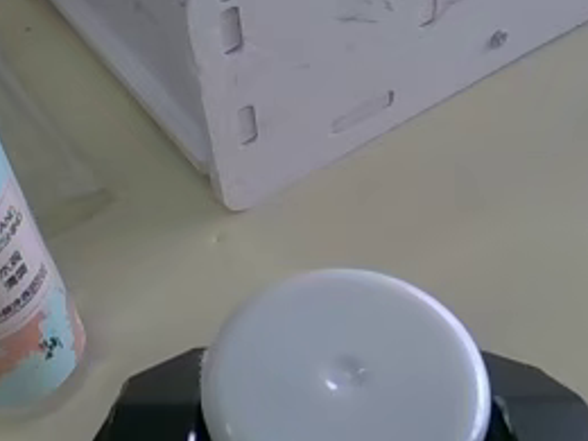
Query: Depth check: is the taller peach-beige bottle in front of point (87,14) from the camera's point of view? Yes or no?
Result: Yes
Query: From where the camera sits, does point (523,369) lie nearer than point (381,236)? Yes or no?
Result: Yes
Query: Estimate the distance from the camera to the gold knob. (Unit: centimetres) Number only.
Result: Not in the image
Query: Which is farther away in this picture, point (353,279) or point (102,292)?
Result: point (102,292)
